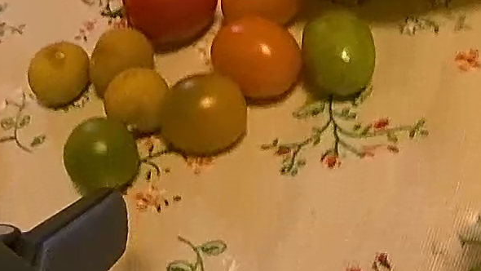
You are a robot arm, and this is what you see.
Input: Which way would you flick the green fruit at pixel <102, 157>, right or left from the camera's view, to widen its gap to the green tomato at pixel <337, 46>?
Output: left
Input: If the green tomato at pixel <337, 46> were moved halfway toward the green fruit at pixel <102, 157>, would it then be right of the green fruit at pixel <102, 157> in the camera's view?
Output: yes
